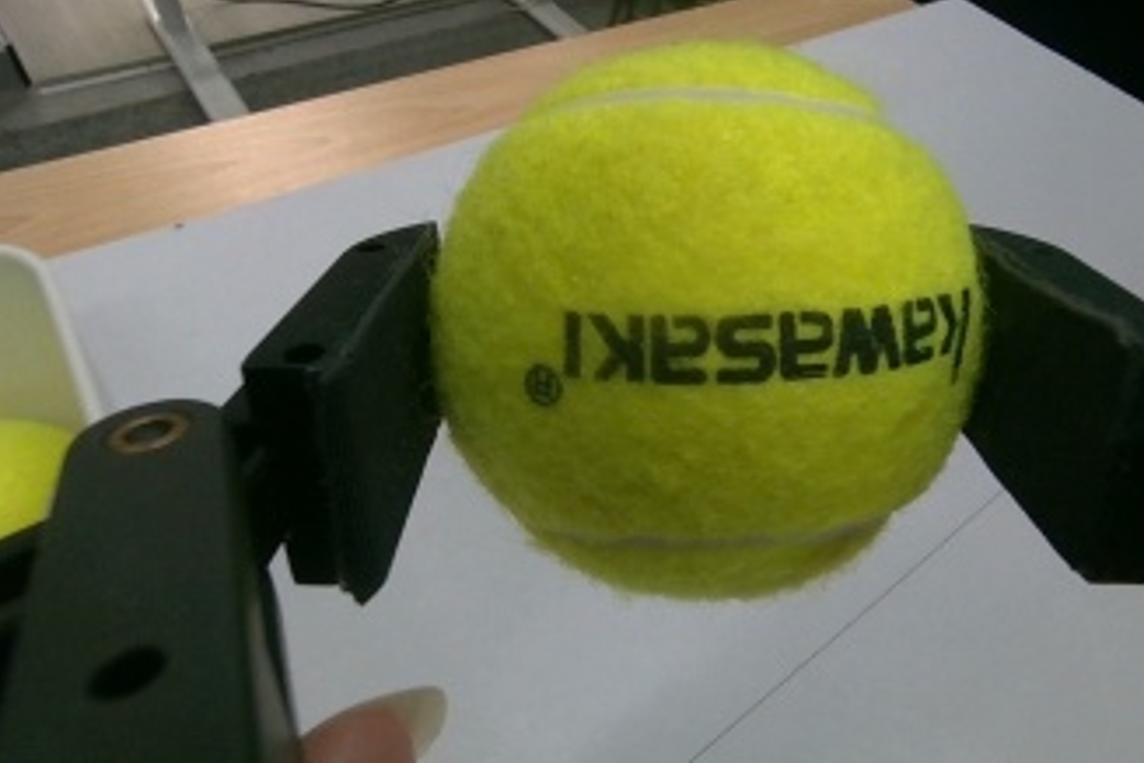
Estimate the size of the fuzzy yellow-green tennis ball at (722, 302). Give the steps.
True size ≈ 5.3 cm
Edges: (508, 506), (899, 135)
Apparent size = √((899 − 508)² + (506 − 135)²) = 539 px
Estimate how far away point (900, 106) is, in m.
0.49
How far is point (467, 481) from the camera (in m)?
0.27
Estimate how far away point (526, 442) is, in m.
0.07
